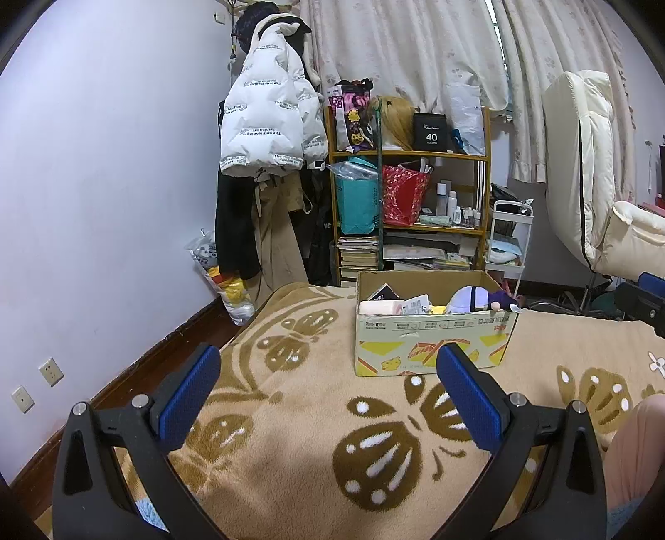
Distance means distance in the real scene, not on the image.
The distance separating the point at (486, 369) and the point at (184, 385) is roughly 423 millimeters.
The point at (317, 327) sits 497 millimeters from the camera.
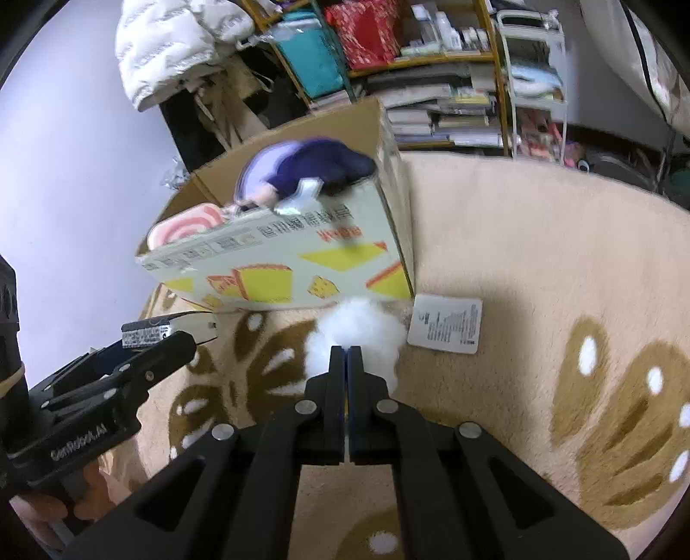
The distance separating the point at (127, 390) and the point at (259, 342) is roughly 157 millimeters.
The point at (127, 390) sits 83 millimeters from the camera.
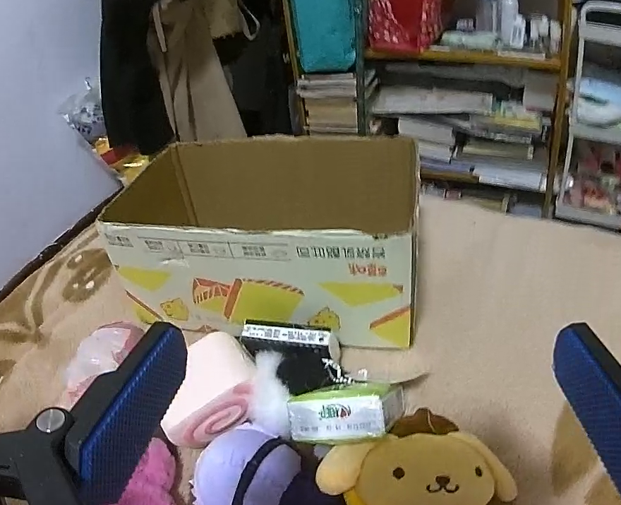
The distance separating the point at (377, 495) and the point at (258, 371) is roughly 117 millimeters.
The point at (131, 203) sits 365 millimeters from the camera.
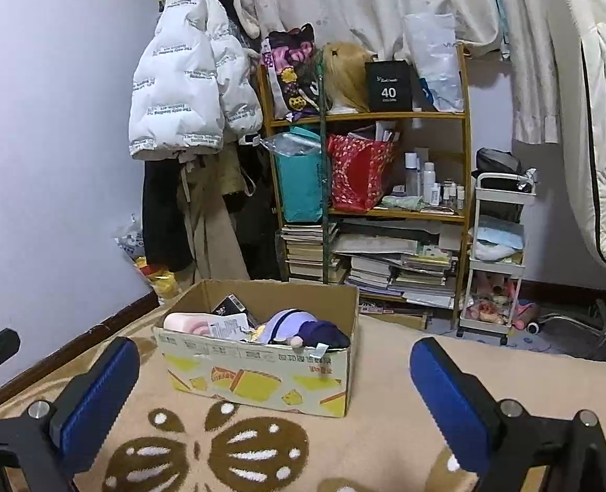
The distance separating the point at (44, 241) and the point at (437, 70) is roughly 1499 millimeters.
The point at (438, 77) sits 830 millimeters from the camera.
